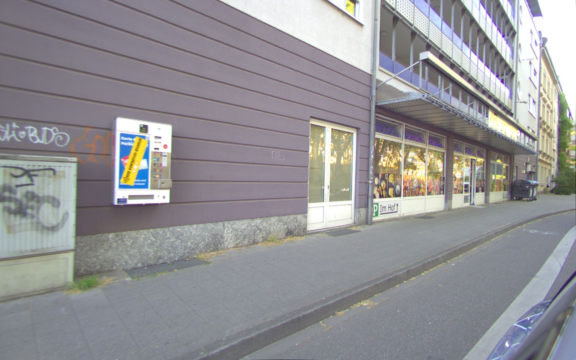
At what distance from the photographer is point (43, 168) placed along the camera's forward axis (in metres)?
3.04

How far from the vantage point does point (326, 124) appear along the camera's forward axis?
690cm

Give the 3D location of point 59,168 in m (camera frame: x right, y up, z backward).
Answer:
(-2.36, 0.08, -3.13)

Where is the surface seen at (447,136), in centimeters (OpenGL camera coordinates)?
(679, 162, -1237)

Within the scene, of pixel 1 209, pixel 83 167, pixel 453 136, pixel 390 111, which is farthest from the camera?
pixel 453 136

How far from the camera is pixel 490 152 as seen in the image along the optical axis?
655 inches

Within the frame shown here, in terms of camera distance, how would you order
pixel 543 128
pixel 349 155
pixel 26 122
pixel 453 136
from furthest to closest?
pixel 543 128 > pixel 453 136 > pixel 349 155 > pixel 26 122

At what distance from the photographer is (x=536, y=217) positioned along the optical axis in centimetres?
1184

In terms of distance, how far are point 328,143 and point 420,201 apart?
5536 millimetres

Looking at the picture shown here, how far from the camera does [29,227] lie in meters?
3.00

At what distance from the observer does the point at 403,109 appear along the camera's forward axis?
885 cm

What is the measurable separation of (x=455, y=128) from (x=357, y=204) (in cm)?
690

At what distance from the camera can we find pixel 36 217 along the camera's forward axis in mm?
3024

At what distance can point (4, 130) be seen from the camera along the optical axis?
10.2ft

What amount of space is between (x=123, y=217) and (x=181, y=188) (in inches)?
34.0

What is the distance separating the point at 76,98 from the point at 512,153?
2488cm

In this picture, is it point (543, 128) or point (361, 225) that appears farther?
point (543, 128)

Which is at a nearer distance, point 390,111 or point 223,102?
point 223,102

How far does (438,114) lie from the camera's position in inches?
364

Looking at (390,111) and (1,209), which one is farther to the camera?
(390,111)

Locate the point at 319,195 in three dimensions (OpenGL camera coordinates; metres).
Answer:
(0.82, -0.42, -6.84)

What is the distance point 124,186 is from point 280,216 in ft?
9.64

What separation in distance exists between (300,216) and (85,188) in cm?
383
